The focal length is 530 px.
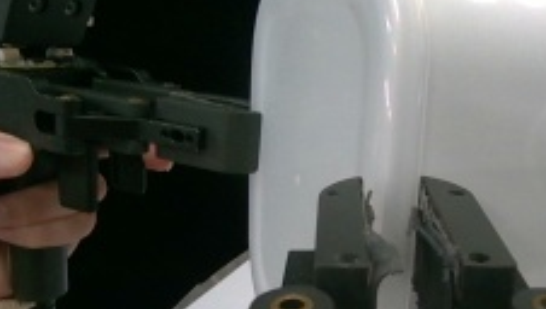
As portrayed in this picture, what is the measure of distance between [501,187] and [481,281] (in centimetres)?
7.8

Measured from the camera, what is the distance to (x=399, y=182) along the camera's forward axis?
0.354 ft

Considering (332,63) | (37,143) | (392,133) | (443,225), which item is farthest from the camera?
(37,143)

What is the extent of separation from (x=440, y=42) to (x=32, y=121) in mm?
140

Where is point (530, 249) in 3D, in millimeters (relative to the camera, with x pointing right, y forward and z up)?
(81, 154, -30)

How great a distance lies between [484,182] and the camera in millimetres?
134

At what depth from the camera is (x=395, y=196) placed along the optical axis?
10.8 centimetres

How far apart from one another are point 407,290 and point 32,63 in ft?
0.58

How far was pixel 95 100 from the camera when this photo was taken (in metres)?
0.19

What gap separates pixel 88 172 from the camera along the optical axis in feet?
0.67

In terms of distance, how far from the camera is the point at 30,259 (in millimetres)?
242

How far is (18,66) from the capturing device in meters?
0.22

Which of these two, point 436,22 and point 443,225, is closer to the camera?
point 443,225

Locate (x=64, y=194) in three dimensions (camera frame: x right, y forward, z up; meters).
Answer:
(-0.078, 0.211, -0.016)

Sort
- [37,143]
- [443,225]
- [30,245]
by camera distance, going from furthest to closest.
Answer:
[30,245]
[37,143]
[443,225]

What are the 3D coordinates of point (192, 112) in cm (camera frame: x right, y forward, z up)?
(-2.8, 19.4, 1.5)

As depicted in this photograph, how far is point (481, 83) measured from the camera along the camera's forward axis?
0.12 metres

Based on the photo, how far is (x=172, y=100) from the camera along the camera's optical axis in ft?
0.65

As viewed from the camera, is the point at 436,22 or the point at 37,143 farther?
the point at 37,143

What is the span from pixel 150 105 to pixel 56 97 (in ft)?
0.10

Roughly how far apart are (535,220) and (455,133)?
0.05 metres

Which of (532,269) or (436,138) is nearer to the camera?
(436,138)

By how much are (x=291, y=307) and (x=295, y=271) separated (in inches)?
0.66
